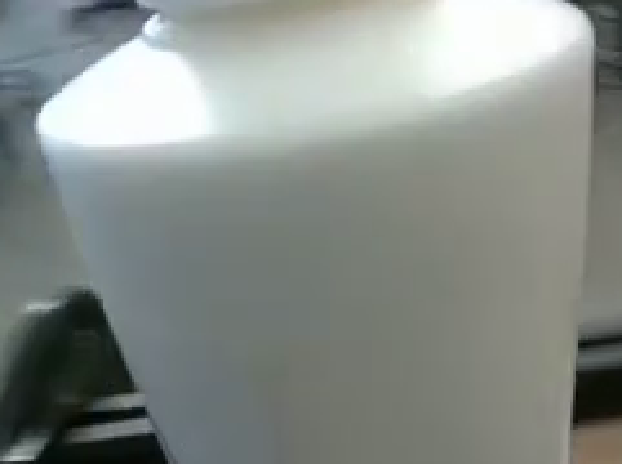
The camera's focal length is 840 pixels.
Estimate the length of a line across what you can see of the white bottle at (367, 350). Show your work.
Actual span: about 4.1 cm
Endpoints: (125, 350), (574, 350)
Span in pixels = 574 - 125 = 449 px
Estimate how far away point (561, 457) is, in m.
0.08
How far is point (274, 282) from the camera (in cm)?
6.4
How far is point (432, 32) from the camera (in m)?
0.06
